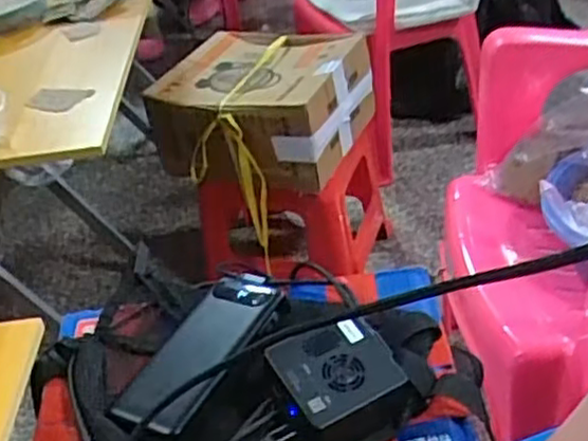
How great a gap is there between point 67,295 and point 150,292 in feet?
3.206

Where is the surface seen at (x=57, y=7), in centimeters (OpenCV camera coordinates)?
(-41.3, -37.2, 131.7)

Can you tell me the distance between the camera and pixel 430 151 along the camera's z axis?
1881mm

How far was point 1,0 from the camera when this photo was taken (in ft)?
4.219

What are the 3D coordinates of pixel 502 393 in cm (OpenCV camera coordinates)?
(23.7, 19.7, 83.9)

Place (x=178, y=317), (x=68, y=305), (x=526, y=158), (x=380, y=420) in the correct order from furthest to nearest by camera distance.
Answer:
(x=68, y=305) → (x=526, y=158) → (x=178, y=317) → (x=380, y=420)

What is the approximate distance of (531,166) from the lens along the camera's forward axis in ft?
3.340

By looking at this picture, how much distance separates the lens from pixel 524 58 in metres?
1.036

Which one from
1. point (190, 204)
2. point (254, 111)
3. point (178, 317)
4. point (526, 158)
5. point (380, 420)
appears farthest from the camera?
point (190, 204)

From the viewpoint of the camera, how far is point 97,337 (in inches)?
24.95

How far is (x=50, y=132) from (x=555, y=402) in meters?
0.658

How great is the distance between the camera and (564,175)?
0.984 m

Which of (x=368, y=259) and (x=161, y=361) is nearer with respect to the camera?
(x=161, y=361)

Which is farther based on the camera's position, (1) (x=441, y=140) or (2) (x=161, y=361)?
(1) (x=441, y=140)

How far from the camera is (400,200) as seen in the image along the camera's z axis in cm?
170.3

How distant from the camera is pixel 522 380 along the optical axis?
0.818m

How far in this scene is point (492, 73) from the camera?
102.6cm

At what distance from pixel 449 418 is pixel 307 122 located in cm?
71.6

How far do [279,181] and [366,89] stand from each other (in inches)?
10.20

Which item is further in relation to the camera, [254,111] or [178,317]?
[254,111]

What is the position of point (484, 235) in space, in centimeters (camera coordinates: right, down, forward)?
(26.9, 2.1, 104.3)

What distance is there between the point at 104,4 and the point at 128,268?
0.584 metres

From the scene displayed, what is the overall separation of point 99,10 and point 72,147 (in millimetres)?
497
